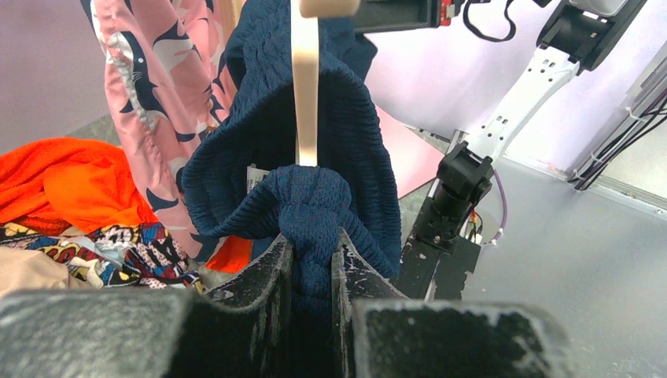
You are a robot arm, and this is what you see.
Quick one: depth of the pink shark-print shorts at pixel [149, 79]?
=> 0.307 m or so.
I'd like the distance from the camera to the orange cloth at pixel [71, 177].
=> The depth is 0.497 m.
Compute the depth of the spot at pixel [323, 242] in camera coordinates.
=> Looks like 0.114 m.
Estimate depth: the spot at pixel [592, 83].
=> The camera is 0.671 m from the spot at pixel [592, 83].
Depth-wise, which is further back, the spot at pixel [418, 48] or the spot at pixel [222, 65]?
=> The spot at pixel [418, 48] is the farther one.
I'd like to know how much farther the spot at pixel [484, 250] is than the spot at pixel [218, 255] from where the camera is.
=> I'd say 0.084 m.
Is the spot at pixel [533, 146] less than 2 m away from where the picture was taken? Return a boolean.
=> True
What's the distance between the spot at pixel [418, 48] and the orange cloth at pixel [71, 177]?
=> Around 0.720 m.
